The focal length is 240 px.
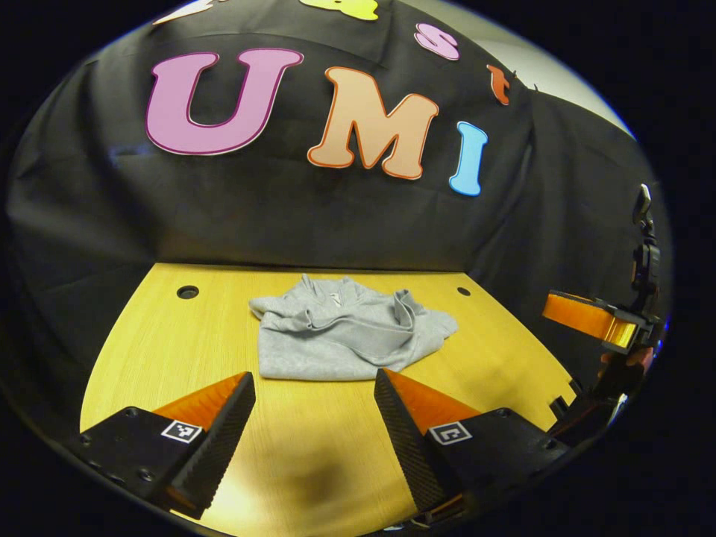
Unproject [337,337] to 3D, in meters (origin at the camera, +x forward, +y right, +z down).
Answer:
(0.428, -0.035, 0.146)

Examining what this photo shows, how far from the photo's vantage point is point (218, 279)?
50.1 cm

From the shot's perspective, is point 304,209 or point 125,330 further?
point 304,209

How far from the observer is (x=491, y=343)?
1.753ft

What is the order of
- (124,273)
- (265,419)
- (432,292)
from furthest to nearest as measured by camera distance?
1. (432,292)
2. (124,273)
3. (265,419)

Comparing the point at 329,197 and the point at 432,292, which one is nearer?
the point at 329,197

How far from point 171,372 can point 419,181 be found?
0.733 m

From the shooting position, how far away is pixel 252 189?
0.456 metres

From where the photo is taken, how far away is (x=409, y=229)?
68.1cm

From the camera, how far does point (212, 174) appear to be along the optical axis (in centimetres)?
39.6

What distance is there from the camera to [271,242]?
1.815 feet

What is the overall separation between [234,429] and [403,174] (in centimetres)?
64.2

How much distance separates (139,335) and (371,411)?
0.431 m

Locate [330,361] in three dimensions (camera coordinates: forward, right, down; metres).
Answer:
(0.380, -0.042, 0.181)

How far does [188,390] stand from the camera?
0.765ft

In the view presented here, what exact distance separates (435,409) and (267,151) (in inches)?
20.74

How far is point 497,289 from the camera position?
93.1 cm

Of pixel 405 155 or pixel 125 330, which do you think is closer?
pixel 125 330

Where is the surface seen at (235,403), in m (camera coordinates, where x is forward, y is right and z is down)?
(0.090, -0.058, 0.078)

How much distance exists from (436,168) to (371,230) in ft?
0.931

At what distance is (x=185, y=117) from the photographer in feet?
0.931

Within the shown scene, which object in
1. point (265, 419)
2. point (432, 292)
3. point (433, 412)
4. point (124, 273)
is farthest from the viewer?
point (432, 292)

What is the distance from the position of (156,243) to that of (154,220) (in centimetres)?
7.3
